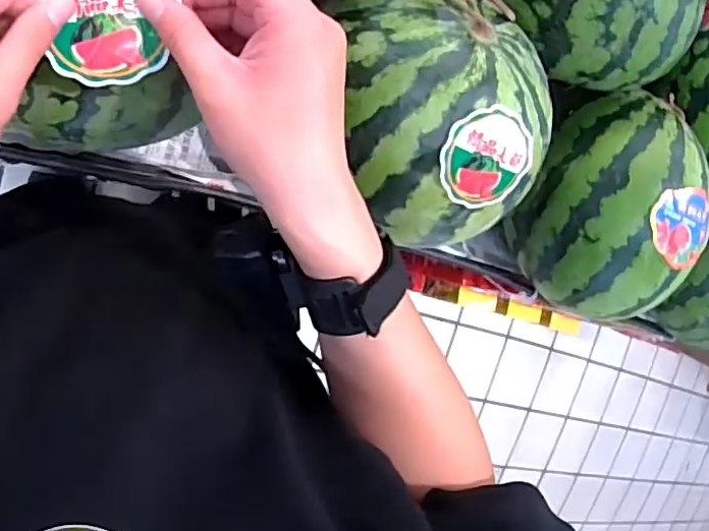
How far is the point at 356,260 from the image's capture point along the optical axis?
29.4cm

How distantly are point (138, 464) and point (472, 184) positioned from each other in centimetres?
26.2

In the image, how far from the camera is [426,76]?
360 mm

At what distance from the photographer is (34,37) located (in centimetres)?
23.1

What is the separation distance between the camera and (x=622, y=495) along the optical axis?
2.343 m

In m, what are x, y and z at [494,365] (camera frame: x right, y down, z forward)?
(0.432, 0.283, 1.853)

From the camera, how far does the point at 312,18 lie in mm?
254

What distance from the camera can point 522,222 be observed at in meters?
0.545

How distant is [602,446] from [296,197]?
2273 millimetres

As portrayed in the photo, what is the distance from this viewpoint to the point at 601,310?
0.534 meters

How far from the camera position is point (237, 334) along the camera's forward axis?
1.168 ft

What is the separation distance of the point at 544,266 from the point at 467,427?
21.1 centimetres

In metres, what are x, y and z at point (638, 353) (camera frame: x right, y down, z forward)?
(1.098, 0.276, 2.182)

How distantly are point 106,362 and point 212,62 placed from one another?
151 millimetres

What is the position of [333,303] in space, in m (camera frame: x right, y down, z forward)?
(-0.010, 0.018, 0.303)

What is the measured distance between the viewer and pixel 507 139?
0.382 m
